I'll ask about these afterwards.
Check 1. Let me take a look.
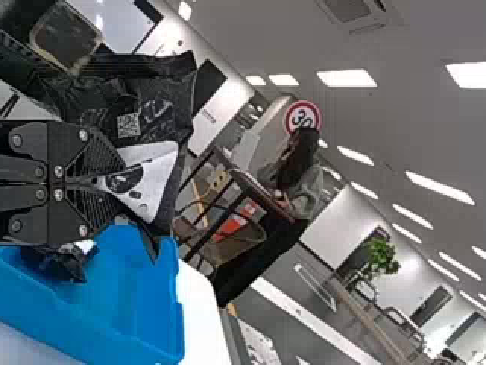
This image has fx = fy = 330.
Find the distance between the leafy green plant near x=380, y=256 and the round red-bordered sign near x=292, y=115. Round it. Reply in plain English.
Looks like 4.3 m.
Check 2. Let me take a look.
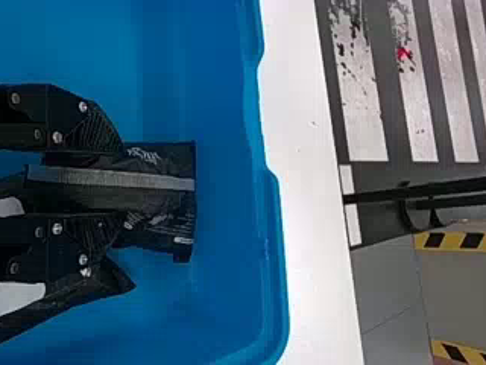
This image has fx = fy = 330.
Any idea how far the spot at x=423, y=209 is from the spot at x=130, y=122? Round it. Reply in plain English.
Straight line: 2.3 m.
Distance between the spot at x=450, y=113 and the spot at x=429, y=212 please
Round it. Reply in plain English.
Approximately 1.1 m.
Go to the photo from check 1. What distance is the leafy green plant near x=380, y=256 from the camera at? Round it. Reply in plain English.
Close to 6.7 m.
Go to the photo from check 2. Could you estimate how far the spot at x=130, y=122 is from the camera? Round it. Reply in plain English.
Close to 0.2 m.
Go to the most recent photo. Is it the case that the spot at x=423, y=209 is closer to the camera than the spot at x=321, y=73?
nope
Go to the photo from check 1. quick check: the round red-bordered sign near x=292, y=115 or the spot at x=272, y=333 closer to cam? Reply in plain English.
Should be the spot at x=272, y=333.
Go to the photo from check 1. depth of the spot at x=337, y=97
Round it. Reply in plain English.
4.7 m or so.
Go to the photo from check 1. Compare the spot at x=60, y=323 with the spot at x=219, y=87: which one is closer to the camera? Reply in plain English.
It looks like the spot at x=60, y=323 is nearer.
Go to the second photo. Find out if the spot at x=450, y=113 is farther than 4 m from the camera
nope
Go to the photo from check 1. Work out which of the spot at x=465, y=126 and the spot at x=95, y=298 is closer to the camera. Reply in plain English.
Going with the spot at x=95, y=298.
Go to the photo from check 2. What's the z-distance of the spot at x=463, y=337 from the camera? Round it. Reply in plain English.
It's roughly 1.9 m from the lens.
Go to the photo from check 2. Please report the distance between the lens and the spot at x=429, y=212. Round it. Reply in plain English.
Roughly 2.2 m from the viewpoint.
